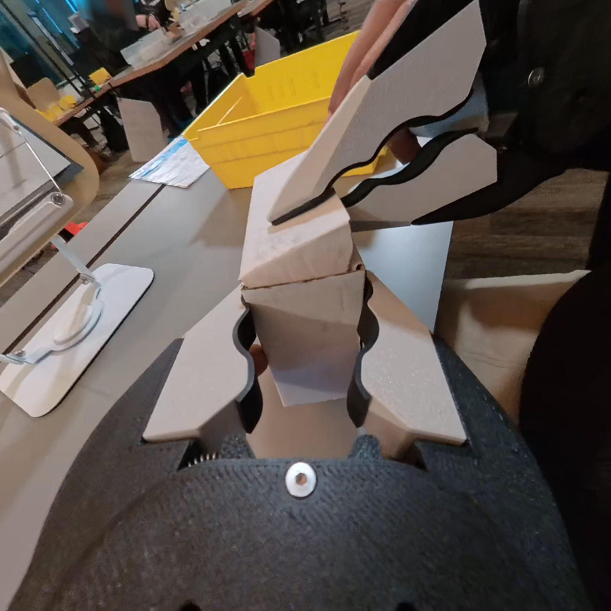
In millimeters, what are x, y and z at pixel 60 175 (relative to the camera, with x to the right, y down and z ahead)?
(-266, -142, 278)

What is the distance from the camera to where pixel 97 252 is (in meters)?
0.499

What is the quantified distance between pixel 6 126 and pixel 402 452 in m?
0.429

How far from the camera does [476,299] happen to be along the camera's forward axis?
0.299 metres

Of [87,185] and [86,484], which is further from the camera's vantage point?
[87,185]

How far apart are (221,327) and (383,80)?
0.107m

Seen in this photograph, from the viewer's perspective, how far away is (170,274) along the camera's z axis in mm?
380

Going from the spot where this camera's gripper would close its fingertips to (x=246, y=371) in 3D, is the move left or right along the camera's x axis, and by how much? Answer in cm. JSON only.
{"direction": "left", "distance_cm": 1.8}

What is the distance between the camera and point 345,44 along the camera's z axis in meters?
0.389

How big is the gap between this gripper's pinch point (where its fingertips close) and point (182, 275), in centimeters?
28.0

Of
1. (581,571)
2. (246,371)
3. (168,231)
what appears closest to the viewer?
(246,371)

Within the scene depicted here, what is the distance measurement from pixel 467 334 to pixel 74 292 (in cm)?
58.8

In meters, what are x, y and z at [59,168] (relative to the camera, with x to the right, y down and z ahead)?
(-0.267, -0.148, 0.278)

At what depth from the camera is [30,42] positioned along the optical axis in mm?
4568

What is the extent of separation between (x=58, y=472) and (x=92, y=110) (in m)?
4.966

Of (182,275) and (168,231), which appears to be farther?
(168,231)

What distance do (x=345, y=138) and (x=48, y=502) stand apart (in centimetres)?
38.2

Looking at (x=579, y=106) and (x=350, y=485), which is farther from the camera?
(x=579, y=106)

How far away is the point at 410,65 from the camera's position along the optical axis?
0.300ft

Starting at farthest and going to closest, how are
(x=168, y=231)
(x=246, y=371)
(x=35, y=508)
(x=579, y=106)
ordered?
(x=168, y=231) → (x=35, y=508) → (x=579, y=106) → (x=246, y=371)

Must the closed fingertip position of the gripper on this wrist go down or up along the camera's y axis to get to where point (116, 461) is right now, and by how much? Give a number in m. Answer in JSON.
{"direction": "down", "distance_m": 0.049}

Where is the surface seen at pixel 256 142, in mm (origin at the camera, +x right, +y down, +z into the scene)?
(-68, -228, 359)

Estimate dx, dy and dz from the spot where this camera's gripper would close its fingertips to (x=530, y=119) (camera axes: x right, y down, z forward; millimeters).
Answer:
(91, -61, -49)

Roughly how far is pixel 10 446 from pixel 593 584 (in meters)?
0.509

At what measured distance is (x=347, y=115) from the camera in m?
0.097

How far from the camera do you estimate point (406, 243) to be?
271 millimetres

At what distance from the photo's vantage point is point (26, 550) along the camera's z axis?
8.67 inches
